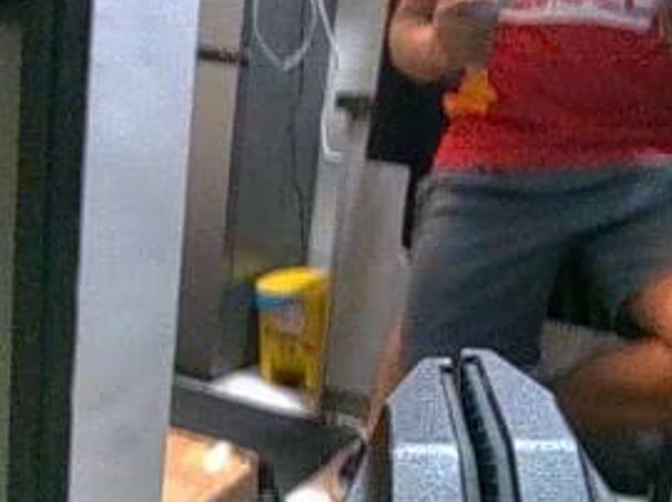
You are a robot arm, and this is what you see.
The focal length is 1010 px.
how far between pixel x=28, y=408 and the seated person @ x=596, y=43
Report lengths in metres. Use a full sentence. Measured point to point, pixel x=28, y=408 and the seated person @ x=596, y=43 are 0.737 metres apart.
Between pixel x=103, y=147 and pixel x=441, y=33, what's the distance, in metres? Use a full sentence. The straight-line distance between pixel x=103, y=147 and pixel x=441, y=33 is 0.402 metres.
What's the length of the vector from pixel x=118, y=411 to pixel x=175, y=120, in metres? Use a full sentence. Pixel x=175, y=120 lies at a distance from pixel x=118, y=411 of about 0.338 metres.
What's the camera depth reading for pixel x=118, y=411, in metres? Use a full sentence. In camera coordinates, pixel x=118, y=411 has a depth of 1.158 metres.
